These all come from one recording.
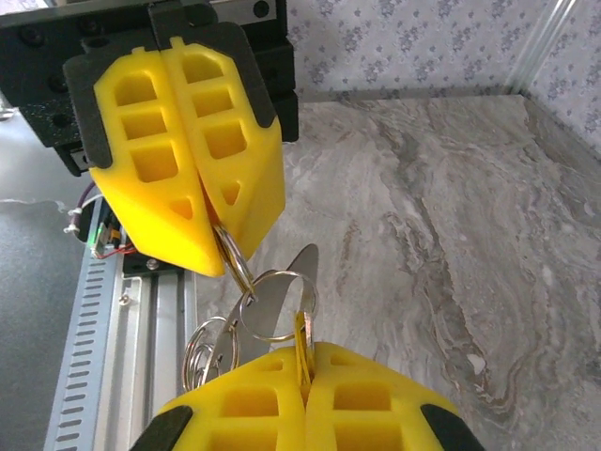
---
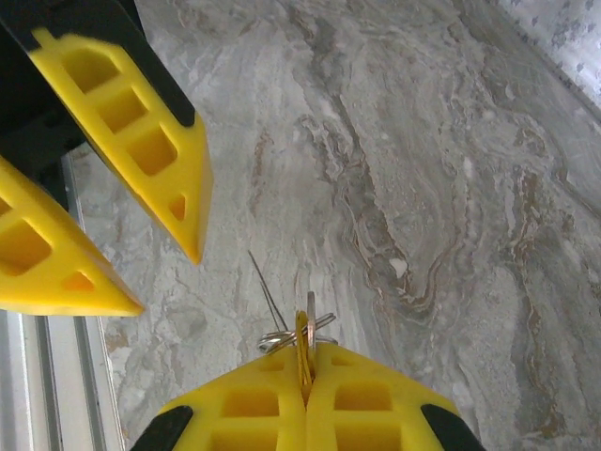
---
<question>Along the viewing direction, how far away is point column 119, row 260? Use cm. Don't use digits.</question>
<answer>thirty-five centimetres</answer>
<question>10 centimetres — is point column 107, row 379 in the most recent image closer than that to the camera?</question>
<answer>no</answer>
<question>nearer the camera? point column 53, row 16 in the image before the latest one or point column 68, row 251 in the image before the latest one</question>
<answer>point column 53, row 16 in the image before the latest one</answer>
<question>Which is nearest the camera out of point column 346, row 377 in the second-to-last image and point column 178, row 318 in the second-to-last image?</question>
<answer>point column 346, row 377 in the second-to-last image</answer>
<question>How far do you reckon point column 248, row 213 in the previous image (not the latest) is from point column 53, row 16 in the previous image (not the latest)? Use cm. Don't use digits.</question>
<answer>eight centimetres</answer>
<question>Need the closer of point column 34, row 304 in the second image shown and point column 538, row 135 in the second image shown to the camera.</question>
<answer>point column 34, row 304 in the second image shown</answer>
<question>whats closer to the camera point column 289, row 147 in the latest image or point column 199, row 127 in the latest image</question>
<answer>point column 199, row 127 in the latest image</answer>
